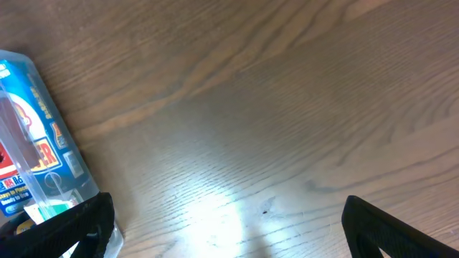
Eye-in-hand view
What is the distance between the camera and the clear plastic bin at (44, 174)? About 27.4 cm
